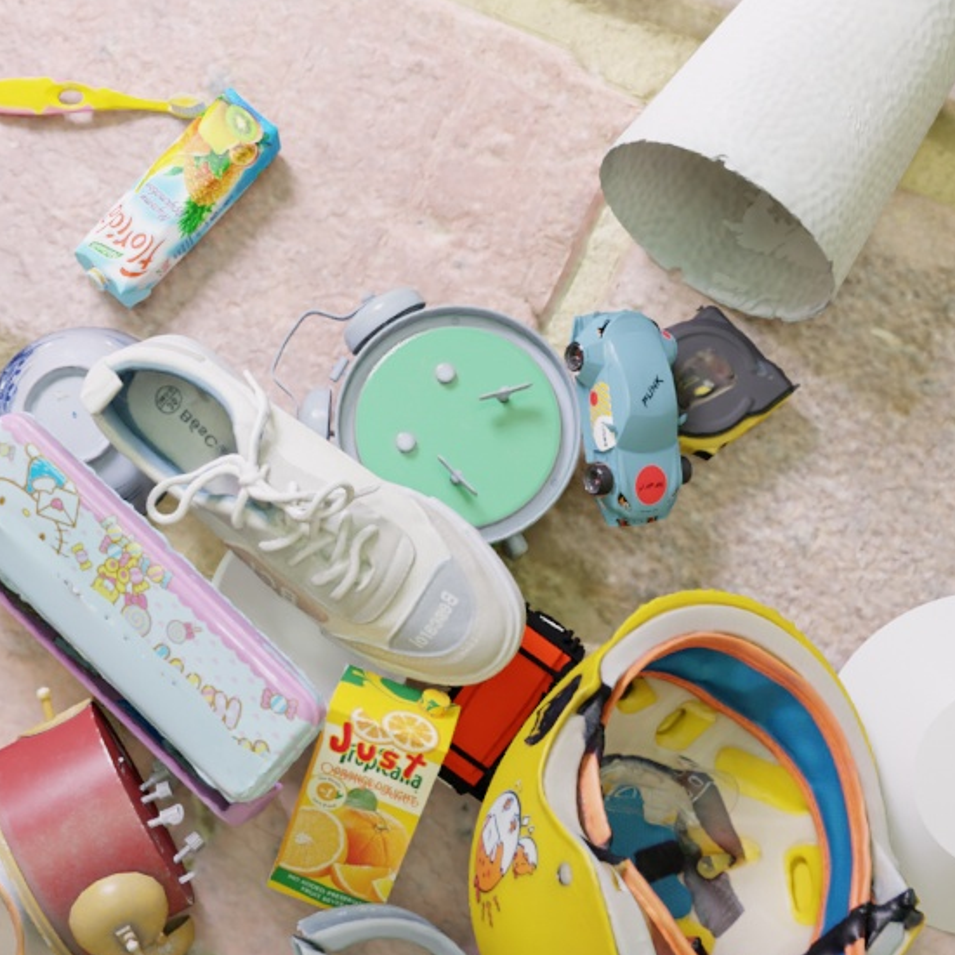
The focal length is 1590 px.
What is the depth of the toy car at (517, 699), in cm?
80.4
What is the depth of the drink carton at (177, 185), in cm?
85.4
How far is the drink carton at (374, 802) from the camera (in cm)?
77.6
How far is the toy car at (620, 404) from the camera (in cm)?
77.9
